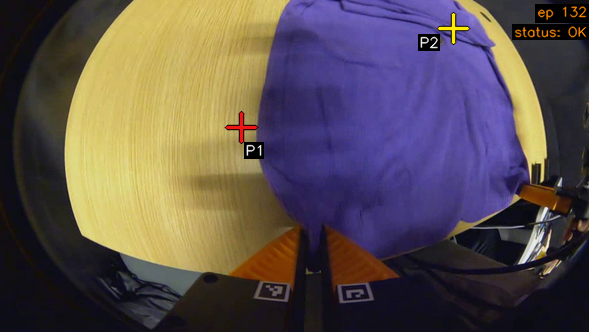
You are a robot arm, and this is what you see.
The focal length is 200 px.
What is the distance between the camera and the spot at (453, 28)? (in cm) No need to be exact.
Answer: 17
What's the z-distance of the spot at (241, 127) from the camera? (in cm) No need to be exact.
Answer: 17
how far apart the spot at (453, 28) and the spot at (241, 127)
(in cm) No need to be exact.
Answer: 37
